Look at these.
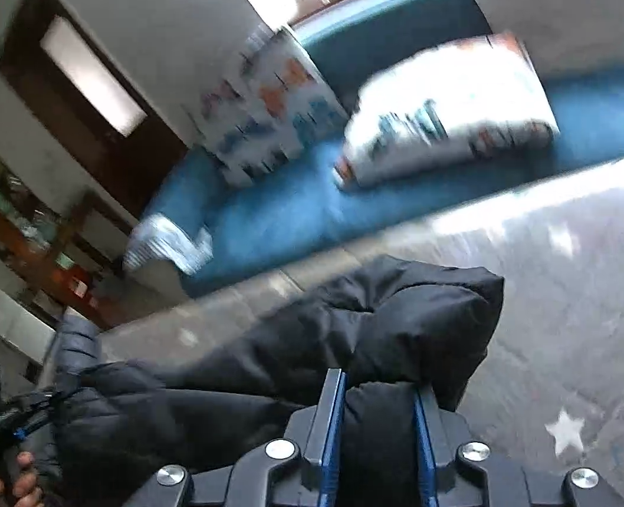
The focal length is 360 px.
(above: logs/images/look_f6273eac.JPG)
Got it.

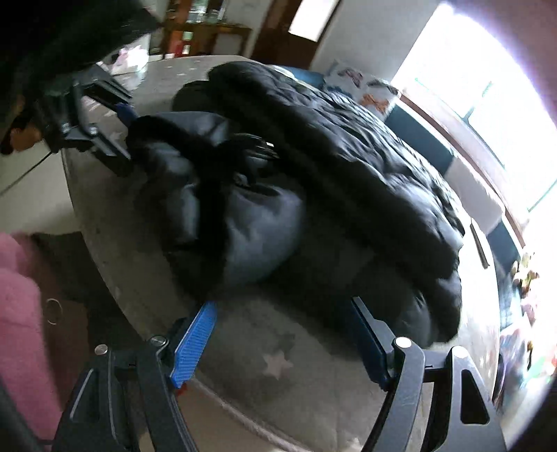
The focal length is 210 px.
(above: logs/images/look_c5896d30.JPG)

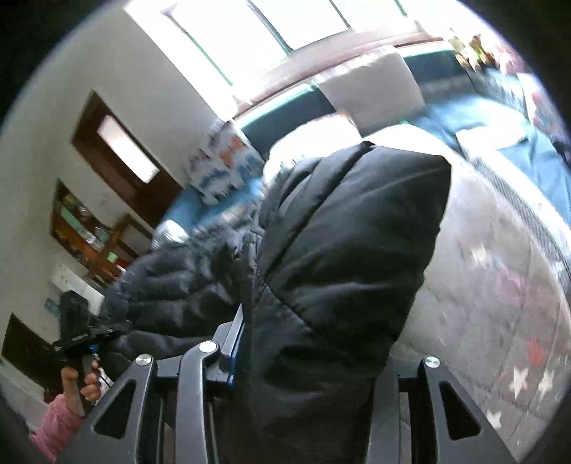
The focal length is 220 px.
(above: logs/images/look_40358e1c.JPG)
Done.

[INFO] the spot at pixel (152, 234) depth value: 2431 millimeters
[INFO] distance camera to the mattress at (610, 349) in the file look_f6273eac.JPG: 132 millimeters
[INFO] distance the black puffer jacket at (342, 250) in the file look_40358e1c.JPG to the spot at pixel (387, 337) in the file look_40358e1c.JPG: 33 millimeters
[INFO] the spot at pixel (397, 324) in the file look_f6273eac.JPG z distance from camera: 118 millimeters
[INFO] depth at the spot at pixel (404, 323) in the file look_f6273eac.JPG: 115 millimeters
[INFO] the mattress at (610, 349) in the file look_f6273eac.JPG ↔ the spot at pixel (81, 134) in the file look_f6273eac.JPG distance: 2737 millimeters
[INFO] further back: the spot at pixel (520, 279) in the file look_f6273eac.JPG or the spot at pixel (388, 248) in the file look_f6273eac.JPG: the spot at pixel (388, 248) in the file look_f6273eac.JPG
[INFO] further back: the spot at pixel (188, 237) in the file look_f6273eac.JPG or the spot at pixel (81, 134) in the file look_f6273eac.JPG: the spot at pixel (81, 134) in the file look_f6273eac.JPG
